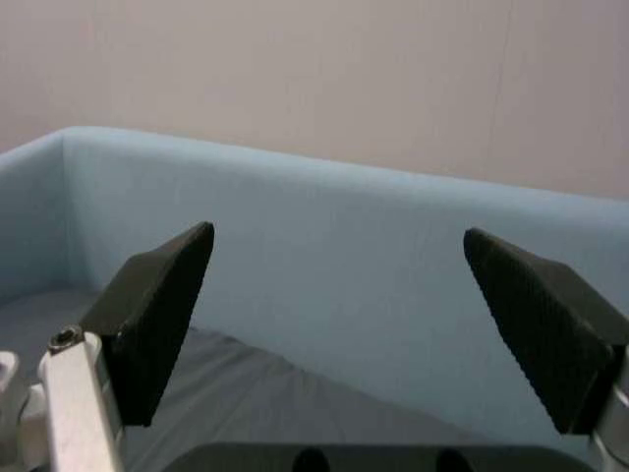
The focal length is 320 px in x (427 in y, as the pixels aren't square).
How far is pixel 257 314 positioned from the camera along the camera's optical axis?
0.809m

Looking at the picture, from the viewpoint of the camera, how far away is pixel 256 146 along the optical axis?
90.0 centimetres

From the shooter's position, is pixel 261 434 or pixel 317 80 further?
pixel 317 80

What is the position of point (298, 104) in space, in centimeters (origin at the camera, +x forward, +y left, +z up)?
(84.2, 3.5, 26.4)

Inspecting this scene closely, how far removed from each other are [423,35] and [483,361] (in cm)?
55.1

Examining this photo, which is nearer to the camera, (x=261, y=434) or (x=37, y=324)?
(x=261, y=434)

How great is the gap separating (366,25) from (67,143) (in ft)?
2.901

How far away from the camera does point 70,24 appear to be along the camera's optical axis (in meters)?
1.039

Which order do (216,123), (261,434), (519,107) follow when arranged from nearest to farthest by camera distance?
1. (261,434)
2. (519,107)
3. (216,123)

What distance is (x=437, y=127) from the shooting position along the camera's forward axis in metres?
0.744

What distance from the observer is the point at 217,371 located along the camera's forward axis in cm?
66.6

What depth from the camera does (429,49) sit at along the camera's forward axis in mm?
724

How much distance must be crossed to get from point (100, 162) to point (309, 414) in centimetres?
80.2

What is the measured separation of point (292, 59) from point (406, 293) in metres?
0.527

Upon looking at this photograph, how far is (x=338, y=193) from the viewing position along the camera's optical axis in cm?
70.5

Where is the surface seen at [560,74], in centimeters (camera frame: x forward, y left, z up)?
(65.4, -51.9, 25.5)

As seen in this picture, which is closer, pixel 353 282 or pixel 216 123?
pixel 353 282

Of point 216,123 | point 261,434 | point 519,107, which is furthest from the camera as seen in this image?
point 216,123

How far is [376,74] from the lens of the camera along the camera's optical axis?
768mm

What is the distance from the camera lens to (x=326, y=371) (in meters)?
0.762

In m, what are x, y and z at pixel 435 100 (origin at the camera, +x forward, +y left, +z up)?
(0.737, -0.290, 0.239)

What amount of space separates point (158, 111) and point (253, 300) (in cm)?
56.0

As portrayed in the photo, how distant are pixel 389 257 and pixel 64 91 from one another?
118.5 cm
